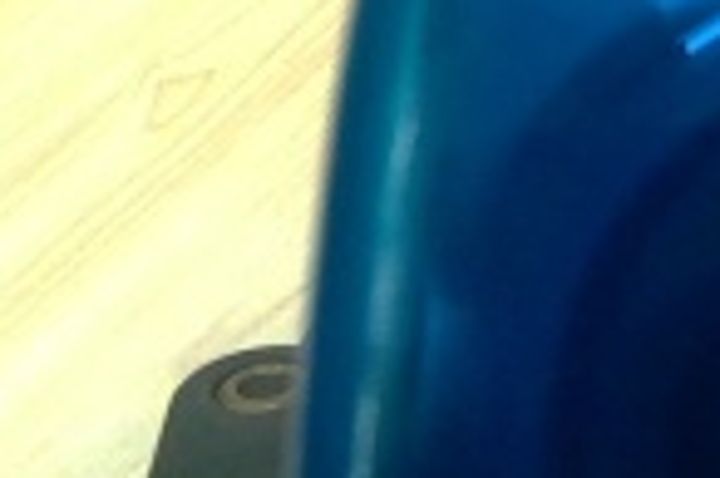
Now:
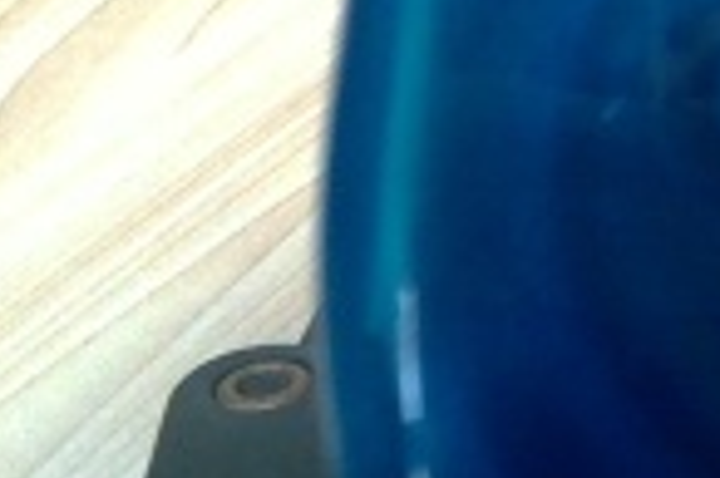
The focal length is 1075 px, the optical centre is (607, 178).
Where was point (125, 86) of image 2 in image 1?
out of view
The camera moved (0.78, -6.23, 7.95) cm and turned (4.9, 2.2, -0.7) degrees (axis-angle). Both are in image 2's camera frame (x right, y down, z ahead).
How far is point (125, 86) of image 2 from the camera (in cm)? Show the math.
Match in image 1: out of view, so can't triangulate
Depth by eye ≈ 22.2 cm
